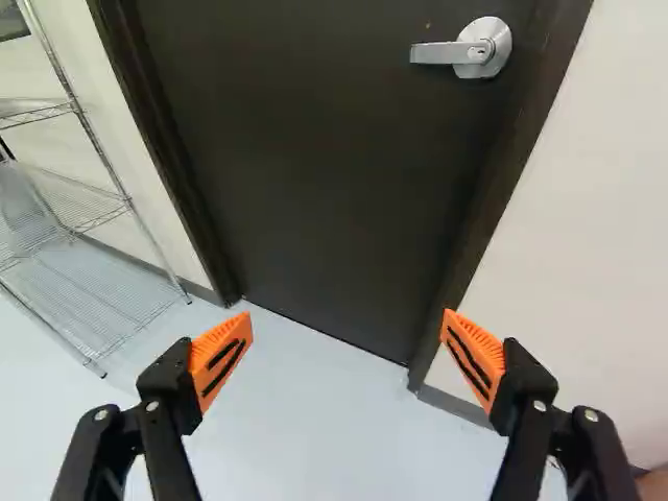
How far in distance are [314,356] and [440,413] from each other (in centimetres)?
54.3

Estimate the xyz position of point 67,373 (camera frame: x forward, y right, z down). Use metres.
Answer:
(1.023, -1.194, 0.487)

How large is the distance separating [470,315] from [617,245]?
0.983 feet

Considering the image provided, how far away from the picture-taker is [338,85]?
1.634 ft

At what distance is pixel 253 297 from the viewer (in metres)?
1.246

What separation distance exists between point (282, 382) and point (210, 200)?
30.22 inches

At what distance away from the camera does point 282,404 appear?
0.948 metres

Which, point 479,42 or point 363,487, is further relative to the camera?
point 363,487

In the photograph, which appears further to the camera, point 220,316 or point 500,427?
point 220,316

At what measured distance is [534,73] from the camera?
303 mm

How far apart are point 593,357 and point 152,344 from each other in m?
1.556

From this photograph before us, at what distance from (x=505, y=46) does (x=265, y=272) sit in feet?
3.148

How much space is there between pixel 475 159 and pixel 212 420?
45.83 inches

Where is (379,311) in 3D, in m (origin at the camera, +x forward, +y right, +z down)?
(0.874, 0.127, 0.180)

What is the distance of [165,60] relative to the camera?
63.6 cm

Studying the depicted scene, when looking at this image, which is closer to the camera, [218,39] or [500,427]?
[500,427]

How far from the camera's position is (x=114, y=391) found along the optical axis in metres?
0.974

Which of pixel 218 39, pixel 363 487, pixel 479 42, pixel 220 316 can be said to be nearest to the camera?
pixel 479 42

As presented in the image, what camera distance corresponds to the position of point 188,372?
0.386 ft

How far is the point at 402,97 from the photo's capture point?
0.467 m

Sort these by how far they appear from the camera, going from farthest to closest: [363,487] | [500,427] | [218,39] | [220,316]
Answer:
1. [220,316]
2. [363,487]
3. [218,39]
4. [500,427]

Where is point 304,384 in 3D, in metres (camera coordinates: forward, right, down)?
(1.003, -0.160, 0.504)

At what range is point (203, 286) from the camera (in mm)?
1239
